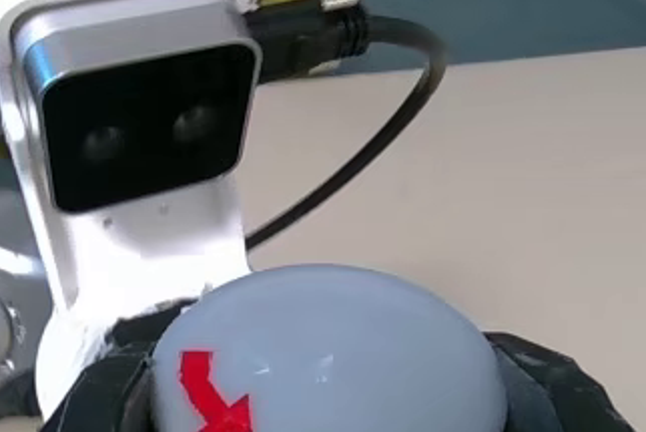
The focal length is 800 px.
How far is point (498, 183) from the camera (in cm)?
54.2
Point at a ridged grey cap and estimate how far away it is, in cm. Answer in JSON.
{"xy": [330, 400], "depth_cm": 10.8}
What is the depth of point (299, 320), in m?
0.121
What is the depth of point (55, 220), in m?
0.185
